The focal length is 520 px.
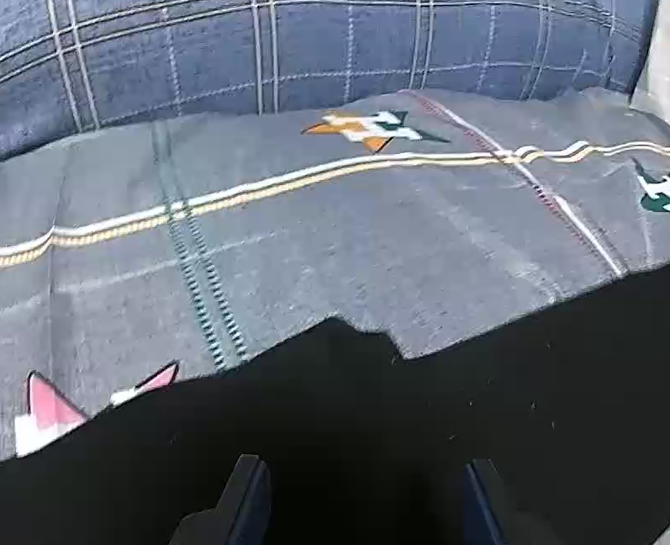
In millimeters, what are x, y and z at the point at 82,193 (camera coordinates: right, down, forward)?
(-155, -53, 291)

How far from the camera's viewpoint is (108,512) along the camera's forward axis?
131 mm

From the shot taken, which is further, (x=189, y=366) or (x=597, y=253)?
(x=597, y=253)

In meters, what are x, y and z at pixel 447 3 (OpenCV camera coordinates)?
(0.103, -0.264, 0.445)

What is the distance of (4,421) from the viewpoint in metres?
0.17

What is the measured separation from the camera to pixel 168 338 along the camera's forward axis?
0.697ft

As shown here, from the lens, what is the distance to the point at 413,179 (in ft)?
1.07

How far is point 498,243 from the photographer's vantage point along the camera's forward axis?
0.28 m

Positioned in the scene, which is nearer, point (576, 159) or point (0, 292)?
point (0, 292)

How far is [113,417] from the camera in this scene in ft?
0.52

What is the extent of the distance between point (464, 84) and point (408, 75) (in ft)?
0.22

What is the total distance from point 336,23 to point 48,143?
0.844 feet

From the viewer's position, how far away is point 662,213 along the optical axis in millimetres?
344

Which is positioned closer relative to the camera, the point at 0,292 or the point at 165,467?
the point at 165,467

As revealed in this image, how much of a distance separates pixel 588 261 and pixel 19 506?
30.7 cm

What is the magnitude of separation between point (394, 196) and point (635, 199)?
0.20 meters

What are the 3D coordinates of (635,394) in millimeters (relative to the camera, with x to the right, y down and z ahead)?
(135, 51, 199)

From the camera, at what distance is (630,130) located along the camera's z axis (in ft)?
1.53

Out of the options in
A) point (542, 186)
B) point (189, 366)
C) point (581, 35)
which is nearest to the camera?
point (189, 366)

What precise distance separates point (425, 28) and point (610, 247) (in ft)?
0.92

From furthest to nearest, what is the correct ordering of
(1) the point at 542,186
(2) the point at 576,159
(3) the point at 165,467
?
(2) the point at 576,159 → (1) the point at 542,186 → (3) the point at 165,467

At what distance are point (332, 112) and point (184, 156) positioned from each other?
0.15m

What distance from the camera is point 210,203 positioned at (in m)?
0.29
